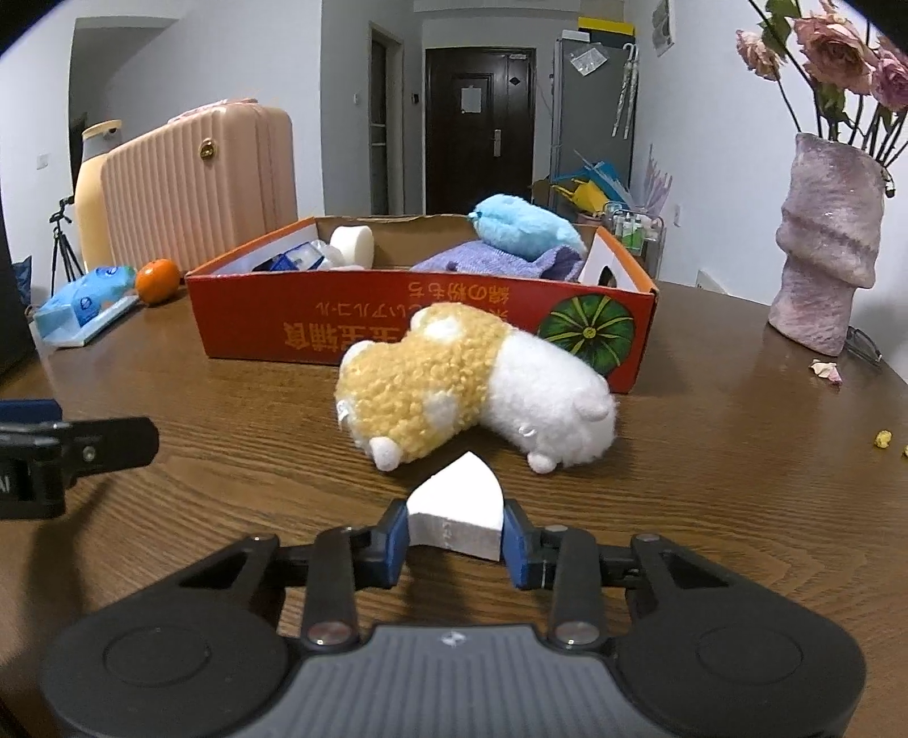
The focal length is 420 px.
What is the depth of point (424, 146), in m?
4.093
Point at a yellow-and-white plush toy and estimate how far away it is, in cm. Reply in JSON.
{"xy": [461, 370], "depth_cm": 19.8}
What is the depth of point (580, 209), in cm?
243.3
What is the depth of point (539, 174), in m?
4.041
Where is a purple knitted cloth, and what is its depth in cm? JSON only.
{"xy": [474, 257], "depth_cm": 29.2}
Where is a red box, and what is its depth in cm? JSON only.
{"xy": [269, 316], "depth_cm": 27.1}
